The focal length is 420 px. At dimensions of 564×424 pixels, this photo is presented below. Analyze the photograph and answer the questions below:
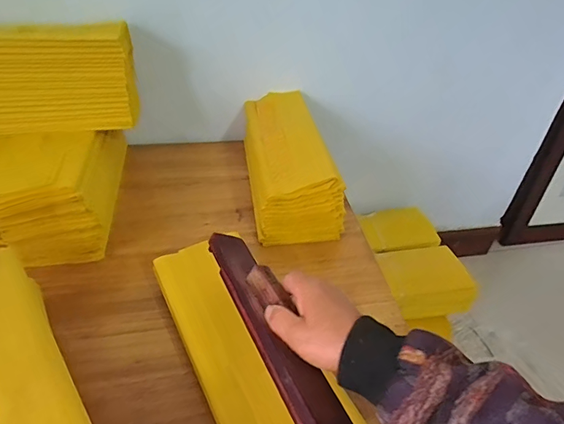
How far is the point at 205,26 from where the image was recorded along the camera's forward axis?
5.019 feet

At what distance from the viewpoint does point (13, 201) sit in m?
0.519

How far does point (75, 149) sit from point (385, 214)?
71.2cm

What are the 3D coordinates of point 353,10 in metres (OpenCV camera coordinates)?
(0.218, -0.613, 1.263)

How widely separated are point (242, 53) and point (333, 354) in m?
1.405

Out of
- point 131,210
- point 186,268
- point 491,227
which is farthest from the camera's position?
point 491,227

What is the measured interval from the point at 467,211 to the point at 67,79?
109.9 cm

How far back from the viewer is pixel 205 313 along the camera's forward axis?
49.1cm

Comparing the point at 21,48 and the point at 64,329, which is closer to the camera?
the point at 64,329

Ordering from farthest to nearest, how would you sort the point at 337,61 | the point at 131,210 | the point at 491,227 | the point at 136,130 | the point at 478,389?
the point at 337,61
the point at 491,227
the point at 136,130
the point at 131,210
the point at 478,389

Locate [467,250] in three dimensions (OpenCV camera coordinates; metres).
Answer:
(0.581, 0.120, 1.306)

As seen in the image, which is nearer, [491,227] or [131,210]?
[131,210]

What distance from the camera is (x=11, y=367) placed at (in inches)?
13.40

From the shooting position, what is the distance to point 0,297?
1.243 ft

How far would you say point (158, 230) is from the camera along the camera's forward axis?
2.180ft

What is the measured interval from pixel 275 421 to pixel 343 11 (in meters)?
1.219

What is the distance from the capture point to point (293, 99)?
2.689 ft

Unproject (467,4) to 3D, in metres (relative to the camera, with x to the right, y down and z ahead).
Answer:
(0.454, -0.506, 1.015)

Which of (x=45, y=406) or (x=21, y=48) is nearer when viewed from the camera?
(x=45, y=406)

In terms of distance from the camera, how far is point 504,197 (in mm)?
1184

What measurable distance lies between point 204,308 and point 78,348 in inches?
5.93

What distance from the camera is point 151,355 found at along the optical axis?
19.46 inches

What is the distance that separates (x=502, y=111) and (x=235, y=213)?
0.794m
